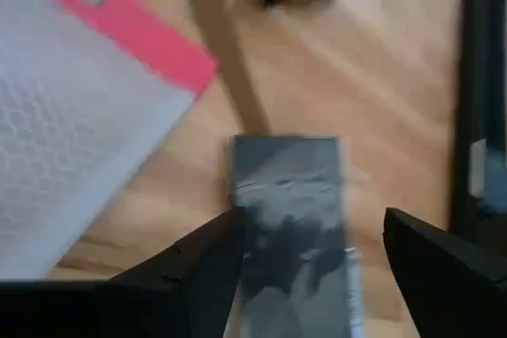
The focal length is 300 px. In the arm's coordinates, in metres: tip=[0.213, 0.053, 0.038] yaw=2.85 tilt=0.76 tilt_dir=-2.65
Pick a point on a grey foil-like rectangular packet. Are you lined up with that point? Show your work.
Grey foil-like rectangular packet: pixel (289, 216)
Going straight down, the gripper lands at: (261, 217)
Gap right in the image ≈ 0.014 m
Gap up in the image ≈ 0.000 m
Image right, in the arm's axes = (cos(yaw), sin(yaw)) = (cos(2.85), sin(2.85)) = (-0.958, 0.287)
Image up, in the arm's axes = (-sin(yaw), cos(yaw)) = (-0.287, -0.958)
Move = gap right × image right + gap up × image up = 0.014 × (-0.958, 0.287) + 0.000 × (-0.287, -0.958) = (-0.013, 0.004) m
Goal = tip + move = (0.213, 0.053) + (-0.013, 0.004) = (0.200, 0.057) m
Length of the move = √((-0.013)² + 0.004²) = 0.014 m
Lined up (within 0.02 m)? 0.014 < 0.02, so yes
